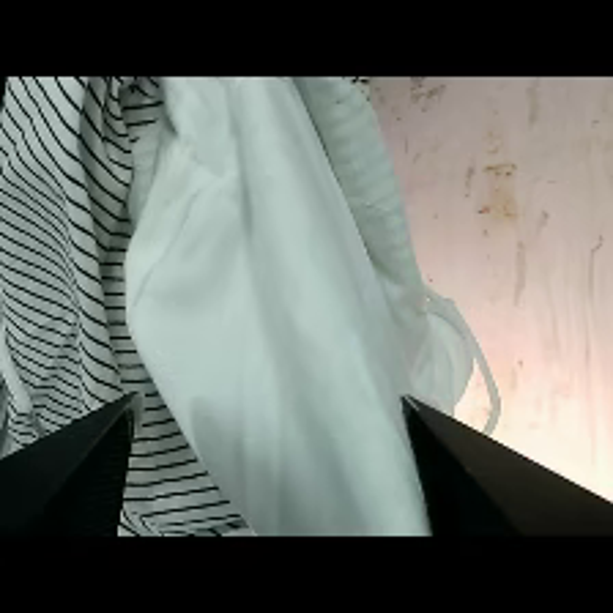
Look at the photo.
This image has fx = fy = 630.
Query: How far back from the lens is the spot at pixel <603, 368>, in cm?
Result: 32.0 cm
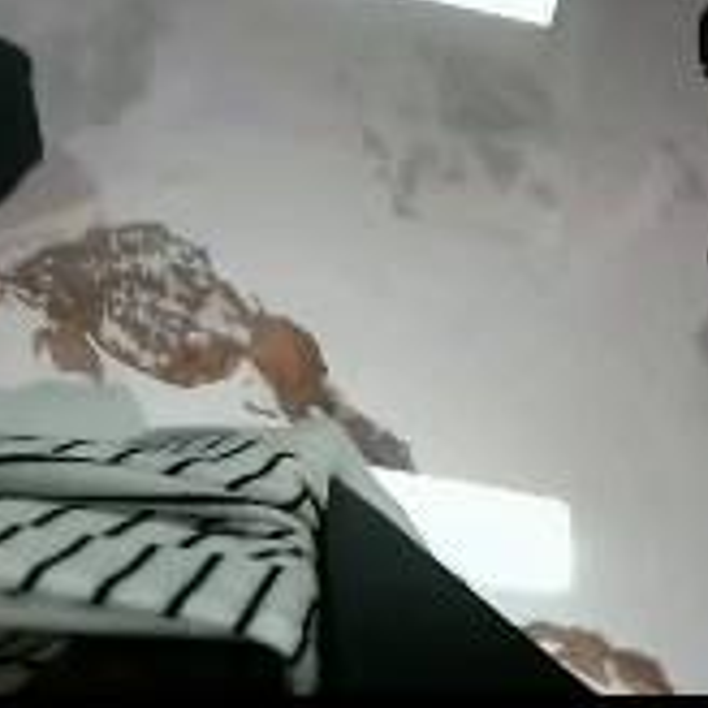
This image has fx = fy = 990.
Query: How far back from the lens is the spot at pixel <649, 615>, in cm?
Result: 65.4 cm
